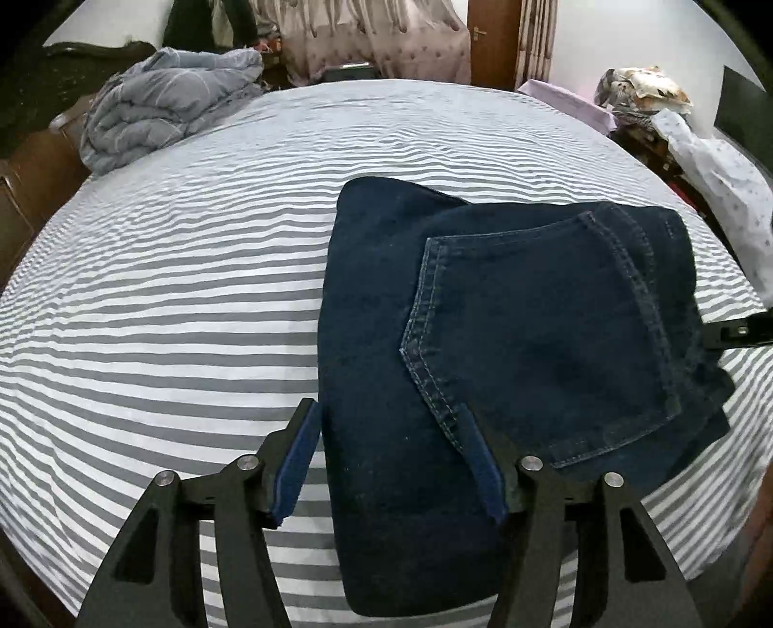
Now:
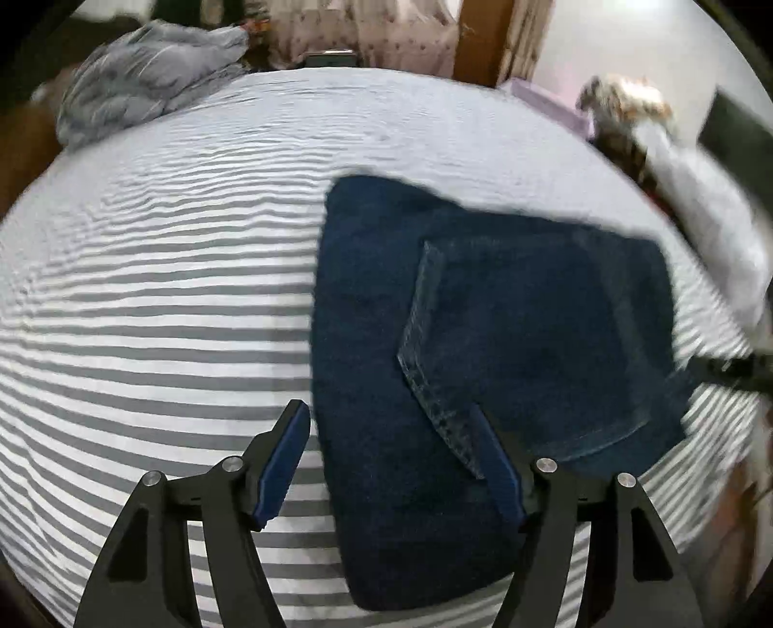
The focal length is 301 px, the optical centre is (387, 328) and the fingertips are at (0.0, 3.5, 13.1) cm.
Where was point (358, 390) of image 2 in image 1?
[363, 387]
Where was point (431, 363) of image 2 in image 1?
[435, 358]
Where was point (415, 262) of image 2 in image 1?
[418, 257]
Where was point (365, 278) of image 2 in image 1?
[370, 277]
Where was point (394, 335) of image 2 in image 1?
[398, 331]
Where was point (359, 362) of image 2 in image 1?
[365, 359]
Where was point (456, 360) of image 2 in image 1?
[461, 353]
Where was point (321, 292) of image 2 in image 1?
[328, 293]
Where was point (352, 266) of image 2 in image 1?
[358, 266]
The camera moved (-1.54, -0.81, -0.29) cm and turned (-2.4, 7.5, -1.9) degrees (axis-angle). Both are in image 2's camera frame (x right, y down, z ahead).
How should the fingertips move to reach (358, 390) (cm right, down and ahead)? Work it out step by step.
Same point in image 1: (363, 387)
Lens distortion: small
With the camera's turn undone = (363, 387) rotated by (2.4, -7.5, 1.9) degrees = (321, 374)
Shift in x = 321 - 358 = -37 px
Pixels from centre = 321 - 387 = -66 px
Depth = (focal length * move right - pixels from centre * move ahead) / shift = (301 * (-1.54) - (-66) * (-0.29)) / (-37) = (-463.54 - 19.14) / (-37) = -482.68 / (-37) = 13.0 cm
Right of the camera = (x - centre x) * depth / focal length = (358 - 387) * 13.0 / 301 = -1.3 cm
Down from the camera = (y - centre y) * depth / focal length = (390 - 328) * 13.0 / 301 = 2.7 cm
From the fingertips = (right, down, depth) - fingertips = (-1.3, 2.7, 13.0) - (0.0, 3.5, 13.1) = (-1.3, -0.8, -0.1) cm
Between the fingers? yes
